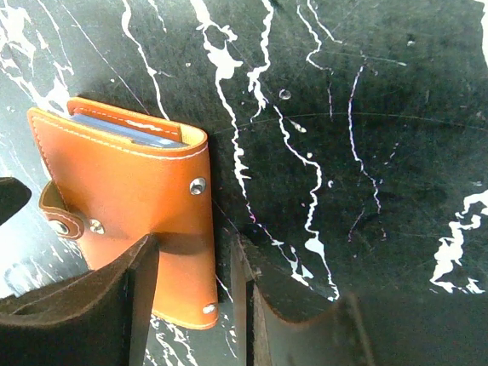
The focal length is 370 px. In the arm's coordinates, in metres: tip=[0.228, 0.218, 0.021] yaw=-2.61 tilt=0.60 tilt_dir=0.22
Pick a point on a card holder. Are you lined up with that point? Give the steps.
Card holder: pixel (127, 191)
Going straight down, the gripper lands at: (192, 242)
Error right in the image ≈ -0.023 m
Error up in the image ≈ 0.022 m
Image right, in the arm's axes = (cos(yaw), sin(yaw)) = (cos(-2.61), sin(-2.61)) = (-0.862, -0.507)
Image up, in the arm's axes = (-sin(yaw), cos(yaw)) = (0.507, -0.862)
Move = error right · image right + error up · image up = -0.023 · (-0.862, -0.507) + 0.022 · (0.507, -0.862) = (0.031, -0.007) m
Target = tip + move = (0.228, 0.218) + (0.031, -0.007) = (0.259, 0.211) m
Length of the move = √(0.031² + (-0.007)²) = 0.032 m
Lined up (within 0.02 m)? 0.032 ≥ 0.02, so no
